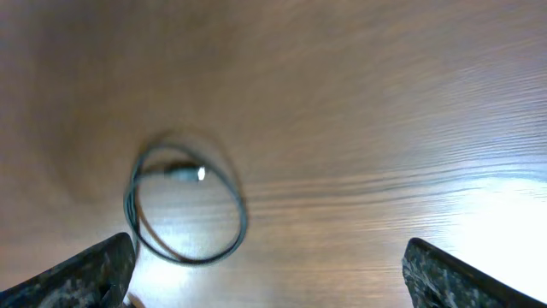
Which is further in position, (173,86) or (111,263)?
(173,86)

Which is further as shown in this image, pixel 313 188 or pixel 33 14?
pixel 33 14

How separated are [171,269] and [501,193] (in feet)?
1.155

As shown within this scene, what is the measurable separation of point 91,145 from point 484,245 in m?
0.408

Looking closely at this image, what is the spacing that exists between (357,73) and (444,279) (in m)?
0.176

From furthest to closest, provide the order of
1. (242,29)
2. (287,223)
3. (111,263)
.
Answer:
(287,223), (242,29), (111,263)

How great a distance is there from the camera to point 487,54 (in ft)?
0.632

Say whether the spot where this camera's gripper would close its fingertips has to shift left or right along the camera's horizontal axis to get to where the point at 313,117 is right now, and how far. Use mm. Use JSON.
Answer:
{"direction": "right", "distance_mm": 36}

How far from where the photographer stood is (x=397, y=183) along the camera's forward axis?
0.775 ft

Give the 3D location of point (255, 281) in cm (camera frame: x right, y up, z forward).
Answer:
(-1.7, -14.6, 31.4)

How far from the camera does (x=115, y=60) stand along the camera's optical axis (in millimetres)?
278

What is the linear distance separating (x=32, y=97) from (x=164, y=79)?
7.35 inches

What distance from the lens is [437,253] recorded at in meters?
0.079

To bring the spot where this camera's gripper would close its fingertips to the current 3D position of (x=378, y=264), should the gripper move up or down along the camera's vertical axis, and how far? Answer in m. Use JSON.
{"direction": "down", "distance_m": 0.072}

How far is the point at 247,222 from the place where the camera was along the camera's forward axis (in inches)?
11.49

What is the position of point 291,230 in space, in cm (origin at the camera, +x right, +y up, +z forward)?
(2.1, -7.8, 28.0)

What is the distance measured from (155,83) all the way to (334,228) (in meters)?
0.226

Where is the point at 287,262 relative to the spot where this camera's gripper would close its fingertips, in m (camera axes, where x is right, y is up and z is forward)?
(0.018, -0.081, 0.198)

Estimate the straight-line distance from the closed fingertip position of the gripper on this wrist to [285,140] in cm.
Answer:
16.5

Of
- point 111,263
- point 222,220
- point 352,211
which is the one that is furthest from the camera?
point 222,220

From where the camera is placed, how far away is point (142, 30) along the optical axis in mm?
260

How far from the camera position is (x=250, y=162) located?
27.0 cm

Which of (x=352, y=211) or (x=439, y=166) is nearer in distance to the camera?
(x=439, y=166)

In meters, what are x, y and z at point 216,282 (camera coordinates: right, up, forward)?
(-0.065, -0.156, 0.331)

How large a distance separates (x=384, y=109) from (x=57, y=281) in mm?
221

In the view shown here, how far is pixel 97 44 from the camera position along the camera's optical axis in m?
0.279

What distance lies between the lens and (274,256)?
0.969ft
